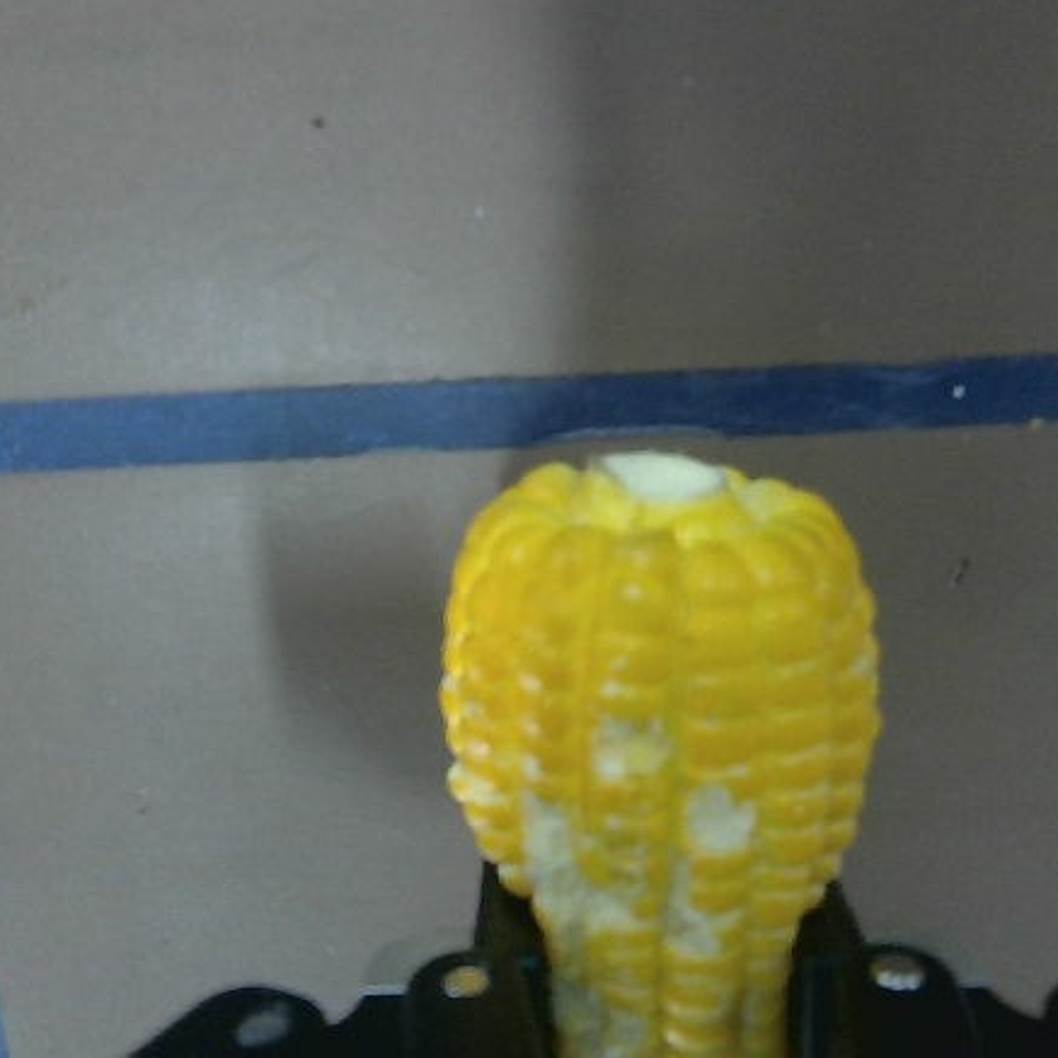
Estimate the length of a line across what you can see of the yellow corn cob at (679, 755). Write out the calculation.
Actual size ≈ 4.6 cm
Edge pixels: (453, 755), (870, 755)
Size in the image = 870 - 453 = 417 px
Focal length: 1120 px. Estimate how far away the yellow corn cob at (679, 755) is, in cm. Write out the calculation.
Distance = focal length × actual size / size in the image = 1120 × 4.6 / 417 = 12.4 cm
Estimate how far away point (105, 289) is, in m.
0.155
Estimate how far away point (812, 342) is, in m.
0.164
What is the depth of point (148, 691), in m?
0.171
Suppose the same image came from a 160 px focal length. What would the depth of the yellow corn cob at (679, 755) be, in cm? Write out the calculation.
Distance = focal length × actual size / size in the image = 160 × 4.6 / 417 = 1.8 cm
